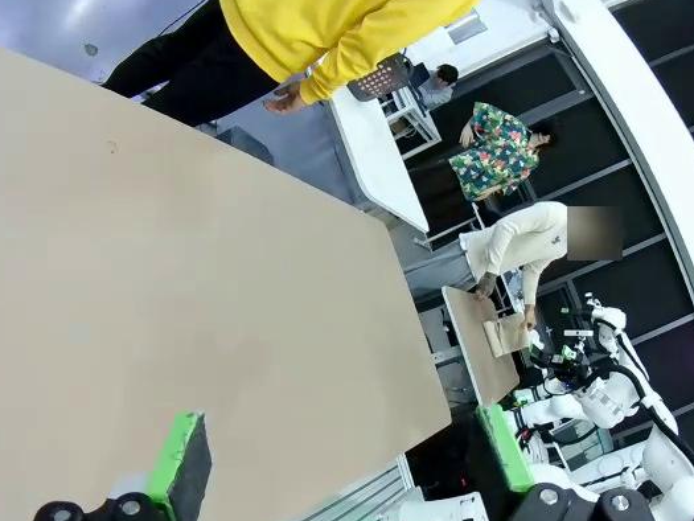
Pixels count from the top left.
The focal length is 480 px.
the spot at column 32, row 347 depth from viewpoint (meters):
0.359
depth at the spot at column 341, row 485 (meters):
0.672
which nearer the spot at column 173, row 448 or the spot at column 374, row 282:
spot at column 173, row 448
